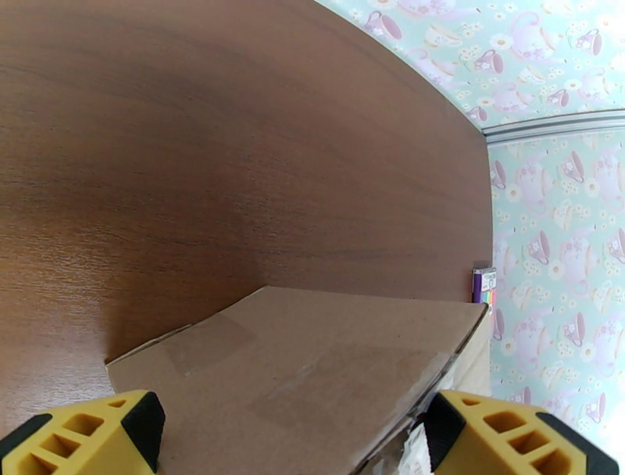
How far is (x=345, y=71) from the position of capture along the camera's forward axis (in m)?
0.30

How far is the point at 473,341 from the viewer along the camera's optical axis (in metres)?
0.11

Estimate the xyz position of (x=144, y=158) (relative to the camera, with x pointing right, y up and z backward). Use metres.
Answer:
(-0.096, 0.056, -0.187)

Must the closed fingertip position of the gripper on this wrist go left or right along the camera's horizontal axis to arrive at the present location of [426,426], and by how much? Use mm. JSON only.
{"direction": "right", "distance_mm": 40}

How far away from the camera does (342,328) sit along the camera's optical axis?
0.14 meters

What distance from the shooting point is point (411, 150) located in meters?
0.37

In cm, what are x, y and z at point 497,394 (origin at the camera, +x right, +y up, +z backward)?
(43.9, -32.1, -55.4)

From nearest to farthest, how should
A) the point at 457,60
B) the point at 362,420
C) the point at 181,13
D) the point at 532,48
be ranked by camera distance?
the point at 362,420 → the point at 181,13 → the point at 532,48 → the point at 457,60

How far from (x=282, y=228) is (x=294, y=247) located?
1.8 cm

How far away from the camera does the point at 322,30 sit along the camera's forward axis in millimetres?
285

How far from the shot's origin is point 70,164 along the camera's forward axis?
0.516 feet

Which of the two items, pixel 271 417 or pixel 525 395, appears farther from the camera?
pixel 525 395

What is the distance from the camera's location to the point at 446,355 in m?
0.10

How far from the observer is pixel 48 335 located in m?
0.15

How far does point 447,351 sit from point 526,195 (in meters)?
0.65

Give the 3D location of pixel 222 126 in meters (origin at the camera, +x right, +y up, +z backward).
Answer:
(-0.053, 0.085, -0.221)

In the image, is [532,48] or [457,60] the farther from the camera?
[457,60]

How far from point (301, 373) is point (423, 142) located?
14.52 inches

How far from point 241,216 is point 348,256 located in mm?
111

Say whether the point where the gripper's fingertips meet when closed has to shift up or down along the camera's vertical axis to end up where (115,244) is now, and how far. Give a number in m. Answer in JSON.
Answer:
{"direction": "up", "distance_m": 0.050}

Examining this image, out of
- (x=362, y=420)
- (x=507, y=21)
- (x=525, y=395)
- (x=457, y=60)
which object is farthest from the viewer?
(x=525, y=395)

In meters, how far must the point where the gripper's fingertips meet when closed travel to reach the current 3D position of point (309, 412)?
0.004

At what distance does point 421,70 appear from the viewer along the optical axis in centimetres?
45.0

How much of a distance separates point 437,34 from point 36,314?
0.53 m

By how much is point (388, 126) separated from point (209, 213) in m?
0.23

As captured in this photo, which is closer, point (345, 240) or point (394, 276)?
point (345, 240)

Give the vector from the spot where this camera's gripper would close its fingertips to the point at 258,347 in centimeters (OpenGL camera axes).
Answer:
(-2.0, 0.1, -5.9)
